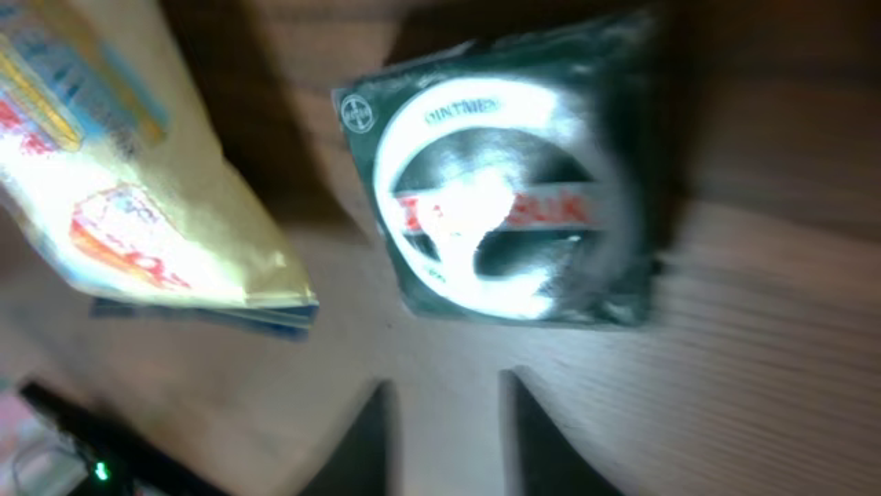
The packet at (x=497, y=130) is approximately 64 millimeters in width.
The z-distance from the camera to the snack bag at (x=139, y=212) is 120 millimeters.
